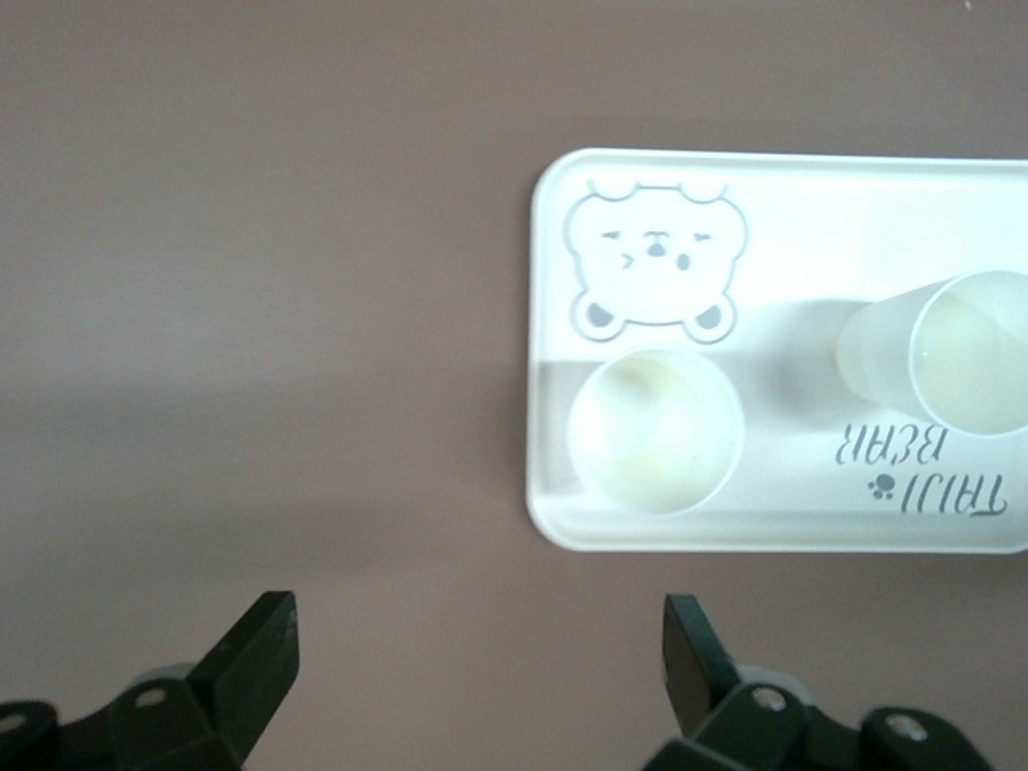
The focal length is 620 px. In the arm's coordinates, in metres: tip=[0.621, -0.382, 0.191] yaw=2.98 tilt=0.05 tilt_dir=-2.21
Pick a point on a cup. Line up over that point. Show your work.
Cup: at (654, 421)
Spot straight below the gripper: (493, 487)
Offset right in the image: about 0.092 m
Offset up in the image: about 0.036 m
Image right, in the arm's axes = (cos(yaw), sin(yaw)) = (cos(2.98), sin(2.98)) = (-0.987, 0.161)
Image up, in the arm's axes = (-sin(yaw), cos(yaw)) = (-0.161, -0.987)
Move = offset right * image right + offset up * image up = 0.092 * (-0.987, 0.161) + 0.036 * (-0.161, -0.987) = (-0.097, -0.021) m
Goal = tip + move = (0.621, -0.382) + (-0.097, -0.021) = (0.524, -0.403) m
Distance to move = sqrt((-0.097)^2 + (-0.021)^2) = 0.099 m
Lined up already (within 0.02 m)? 0.099 >= 0.02, so no
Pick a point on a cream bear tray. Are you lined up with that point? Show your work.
Cream bear tray: at (733, 257)
Spot straight below the gripper: (493, 487)
Offset right in the image: about 0.138 m
Offset up in the image: about 0.129 m
Image right, in the arm's axes = (cos(yaw), sin(yaw)) = (cos(2.98), sin(2.98)) = (-0.987, 0.161)
Image up, in the arm's axes = (-sin(yaw), cos(yaw)) = (-0.161, -0.987)
Move = offset right * image right + offset up * image up = 0.138 * (-0.987, 0.161) + 0.129 * (-0.161, -0.987) = (-0.157, -0.105) m
Goal = tip + move = (0.621, -0.382) + (-0.157, -0.105) = (0.464, -0.487) m
Distance to move = sqrt((-0.157)^2 + (-0.105)^2) = 0.189 m
Lined up (within 0.02 m)? 0.189 >= 0.02, so no
